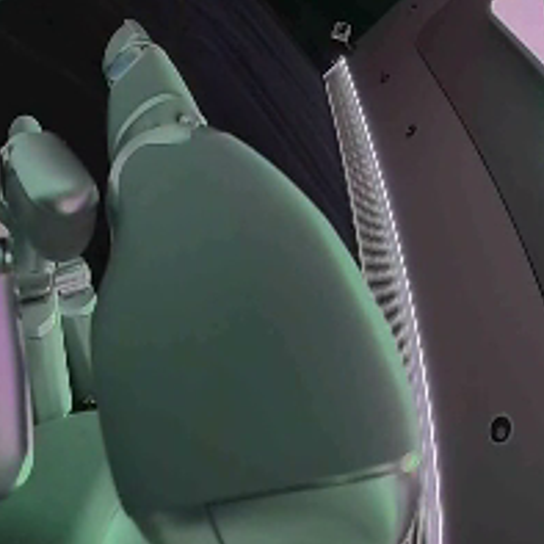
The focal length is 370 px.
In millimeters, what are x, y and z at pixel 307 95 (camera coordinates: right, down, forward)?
(258, -859, 2267)

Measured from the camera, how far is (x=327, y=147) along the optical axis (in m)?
2.23

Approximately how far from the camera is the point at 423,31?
2232mm

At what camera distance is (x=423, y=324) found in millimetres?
1617

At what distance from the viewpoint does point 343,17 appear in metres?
2.49

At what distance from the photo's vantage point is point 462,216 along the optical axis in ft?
5.53

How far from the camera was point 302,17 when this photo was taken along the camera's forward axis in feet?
7.90

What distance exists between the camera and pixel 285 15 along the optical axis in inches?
93.51

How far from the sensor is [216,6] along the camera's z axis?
1.63 metres

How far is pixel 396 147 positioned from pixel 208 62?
118.6 cm

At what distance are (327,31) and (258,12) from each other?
68.0cm

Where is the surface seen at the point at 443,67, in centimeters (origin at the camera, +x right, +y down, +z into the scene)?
(106.9, -88.0, 204.1)

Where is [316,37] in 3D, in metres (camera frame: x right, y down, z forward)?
(0.390, -1.315, 2.531)

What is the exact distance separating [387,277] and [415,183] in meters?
0.42

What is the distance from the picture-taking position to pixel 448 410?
141.3cm

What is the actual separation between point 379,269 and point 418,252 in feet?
0.70
